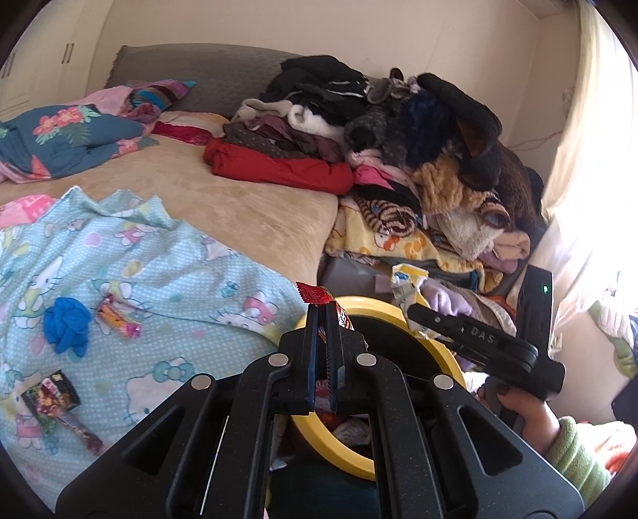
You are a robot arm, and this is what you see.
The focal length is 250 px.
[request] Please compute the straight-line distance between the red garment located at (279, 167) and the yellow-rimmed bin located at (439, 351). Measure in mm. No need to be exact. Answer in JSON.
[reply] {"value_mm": 691}
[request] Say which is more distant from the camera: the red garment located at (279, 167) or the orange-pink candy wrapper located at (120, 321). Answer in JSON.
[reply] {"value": "red garment"}
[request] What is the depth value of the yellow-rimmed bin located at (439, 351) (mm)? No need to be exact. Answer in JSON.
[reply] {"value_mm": 334}
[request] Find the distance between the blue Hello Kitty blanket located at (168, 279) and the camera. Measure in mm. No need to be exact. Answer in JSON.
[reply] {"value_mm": 293}
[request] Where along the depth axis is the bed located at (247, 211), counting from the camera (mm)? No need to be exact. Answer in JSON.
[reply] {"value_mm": 571}
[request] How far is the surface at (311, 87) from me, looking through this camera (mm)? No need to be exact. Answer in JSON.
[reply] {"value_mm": 834}
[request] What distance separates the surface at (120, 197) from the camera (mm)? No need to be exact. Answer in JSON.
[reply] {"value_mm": 429}
